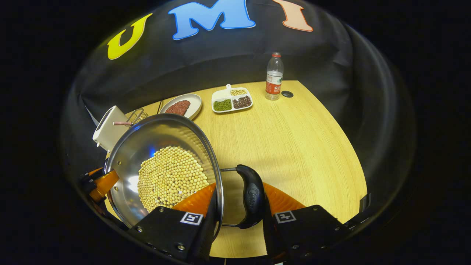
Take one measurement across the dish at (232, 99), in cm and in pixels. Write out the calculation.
Physical size ~ 16.2 cm
Opposite edges: (211, 101), (250, 94)
Apparent size = sqrt((250 - 211)**2 + (101 - 94)**2) = 40 px
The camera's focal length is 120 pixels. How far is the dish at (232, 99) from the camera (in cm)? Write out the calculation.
Distance from the camera = focal length * physical size / apparent size = 120 * 16.2 / 40 = 48.6 cm
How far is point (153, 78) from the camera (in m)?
0.405
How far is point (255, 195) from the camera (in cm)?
10.0
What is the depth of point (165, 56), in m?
0.329
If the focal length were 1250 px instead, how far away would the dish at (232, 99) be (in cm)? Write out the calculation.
Distance from the camera = focal length * physical size / apparent size = 1250 * 16.2 / 40 = 506.2 cm
